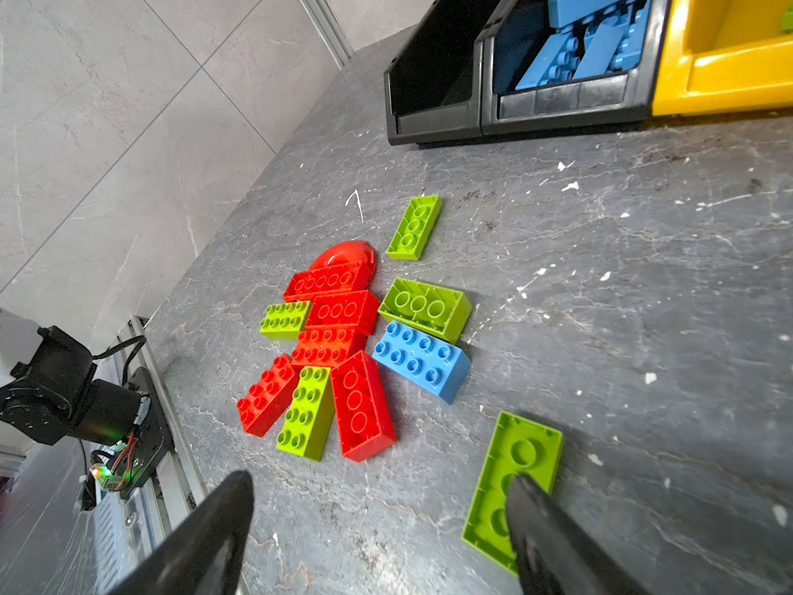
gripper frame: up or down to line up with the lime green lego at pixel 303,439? Move the gripper down.
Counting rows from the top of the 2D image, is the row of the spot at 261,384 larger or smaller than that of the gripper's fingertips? The row number is smaller for the spot at 261,384.
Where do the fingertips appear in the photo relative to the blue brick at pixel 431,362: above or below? In the photo, the fingertips are below the blue brick at pixel 431,362.
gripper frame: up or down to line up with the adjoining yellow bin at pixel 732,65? Move up.
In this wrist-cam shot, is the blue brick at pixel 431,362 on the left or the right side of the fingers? The answer is right.
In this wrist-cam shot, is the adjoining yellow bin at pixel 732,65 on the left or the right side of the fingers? The answer is right.
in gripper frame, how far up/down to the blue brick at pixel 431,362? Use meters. It's 0.046m down.
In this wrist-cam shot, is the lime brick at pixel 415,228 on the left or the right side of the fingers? The answer is right.
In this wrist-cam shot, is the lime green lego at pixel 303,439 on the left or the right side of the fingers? The answer is left.
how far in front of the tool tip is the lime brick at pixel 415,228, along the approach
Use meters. That'd be 0.247m.
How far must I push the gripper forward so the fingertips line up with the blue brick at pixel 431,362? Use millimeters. 115mm forward.
